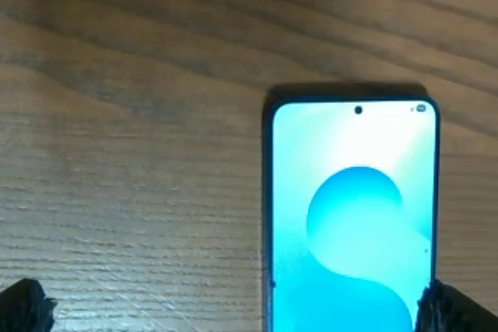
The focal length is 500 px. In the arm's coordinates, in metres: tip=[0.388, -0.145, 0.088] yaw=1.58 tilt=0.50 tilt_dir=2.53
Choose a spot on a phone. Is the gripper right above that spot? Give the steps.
Phone: at (351, 143)
Going straight down, the gripper lands at: (156, 209)
Gap right in the picture: about 0.076 m
Gap up in the picture: about 0.025 m
Picture right, in the arm's axes = (cos(yaw), sin(yaw)) = (cos(1.58), sin(1.58)) = (-0.009, 1.000)
Picture up, in the arm's axes = (-sin(yaw), cos(yaw)) = (-1.000, -0.009)
Move = gap right * picture right + gap up * picture up = 0.076 * (-0.009, 1.000) + 0.025 * (-1.000, -0.009) = (-0.026, 0.076) m
Target = tip + move = (0.388, -0.145) + (-0.026, 0.076) = (0.362, -0.069) m
Distance to move = sqrt((-0.026)^2 + 0.076^2) = 0.080 m
Lined up (within 0.02 m)? 0.080 >= 0.02, so no
